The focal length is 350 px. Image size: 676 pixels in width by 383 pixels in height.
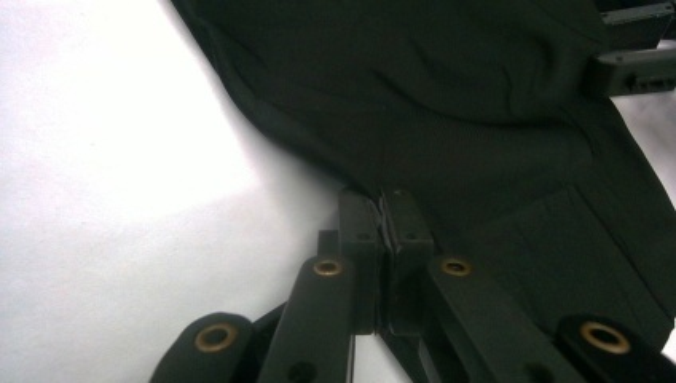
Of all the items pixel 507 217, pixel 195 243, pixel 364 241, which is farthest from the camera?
pixel 507 217

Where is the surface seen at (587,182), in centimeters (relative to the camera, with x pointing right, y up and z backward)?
(12.9, 0.5, -17.8)

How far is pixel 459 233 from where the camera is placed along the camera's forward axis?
5.22 inches

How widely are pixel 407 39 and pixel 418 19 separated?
16mm

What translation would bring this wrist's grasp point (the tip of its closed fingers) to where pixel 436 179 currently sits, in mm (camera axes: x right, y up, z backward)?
(27, 12, -17)

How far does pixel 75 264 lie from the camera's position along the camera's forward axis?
0.292 ft

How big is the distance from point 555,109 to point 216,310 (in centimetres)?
18.8

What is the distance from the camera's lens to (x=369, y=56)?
125mm

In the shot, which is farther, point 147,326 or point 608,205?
point 608,205

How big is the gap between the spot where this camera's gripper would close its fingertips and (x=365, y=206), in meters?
0.02

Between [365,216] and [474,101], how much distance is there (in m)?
0.10

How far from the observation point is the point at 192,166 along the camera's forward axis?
0.11 meters

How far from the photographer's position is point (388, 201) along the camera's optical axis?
0.10 m

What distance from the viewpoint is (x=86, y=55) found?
0.332ft

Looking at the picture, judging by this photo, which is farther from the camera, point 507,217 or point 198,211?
point 507,217

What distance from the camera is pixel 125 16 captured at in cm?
10.8

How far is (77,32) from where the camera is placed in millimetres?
102

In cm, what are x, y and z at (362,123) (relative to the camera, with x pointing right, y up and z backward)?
(0.8, 2.3, -11.8)

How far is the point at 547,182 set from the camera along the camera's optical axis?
0.549 feet

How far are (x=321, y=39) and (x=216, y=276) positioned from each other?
83 millimetres

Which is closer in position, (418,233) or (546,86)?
(418,233)

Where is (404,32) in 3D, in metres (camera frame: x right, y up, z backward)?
(0.026, 0.064, -0.138)

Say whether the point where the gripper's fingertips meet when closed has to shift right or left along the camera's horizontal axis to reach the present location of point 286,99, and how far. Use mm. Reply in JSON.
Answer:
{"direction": "left", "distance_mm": 25}

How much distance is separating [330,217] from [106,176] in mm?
64

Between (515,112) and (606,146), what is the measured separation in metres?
0.07

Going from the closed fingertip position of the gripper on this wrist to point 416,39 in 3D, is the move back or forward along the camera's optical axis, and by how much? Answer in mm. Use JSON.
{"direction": "forward", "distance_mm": 29}

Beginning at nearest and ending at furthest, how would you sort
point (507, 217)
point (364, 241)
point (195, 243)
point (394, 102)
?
1. point (364, 241)
2. point (195, 243)
3. point (394, 102)
4. point (507, 217)
